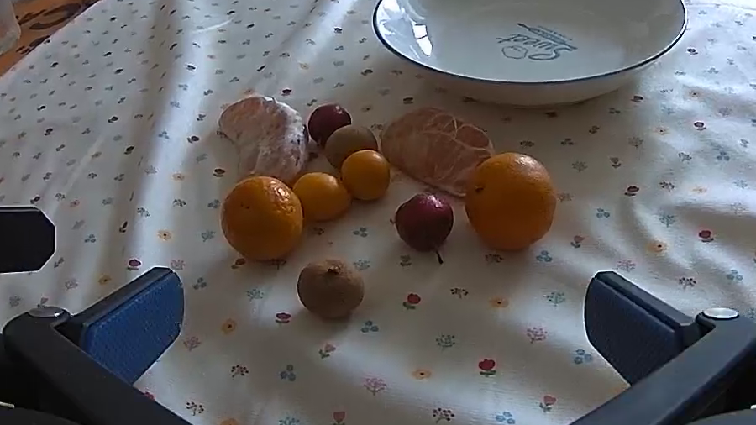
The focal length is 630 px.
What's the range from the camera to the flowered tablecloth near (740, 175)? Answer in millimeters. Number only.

292

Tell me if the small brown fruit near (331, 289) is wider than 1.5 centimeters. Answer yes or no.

yes

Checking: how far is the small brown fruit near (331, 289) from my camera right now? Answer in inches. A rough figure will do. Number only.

10

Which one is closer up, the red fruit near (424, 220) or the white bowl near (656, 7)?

red fruit

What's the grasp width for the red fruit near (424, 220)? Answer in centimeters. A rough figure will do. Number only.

3

